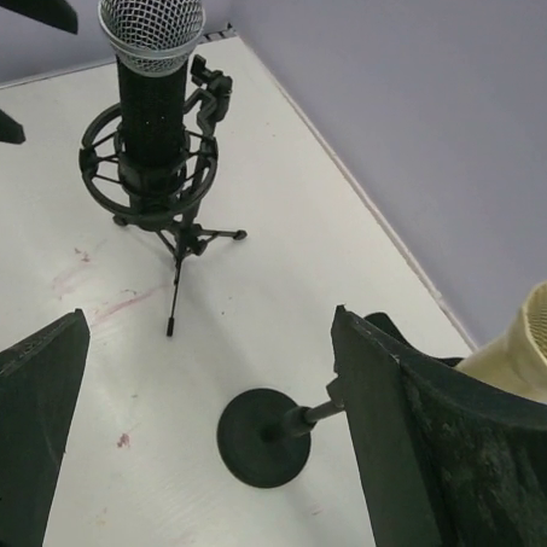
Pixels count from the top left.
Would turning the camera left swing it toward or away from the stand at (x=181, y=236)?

toward

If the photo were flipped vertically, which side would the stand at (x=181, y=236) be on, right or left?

left

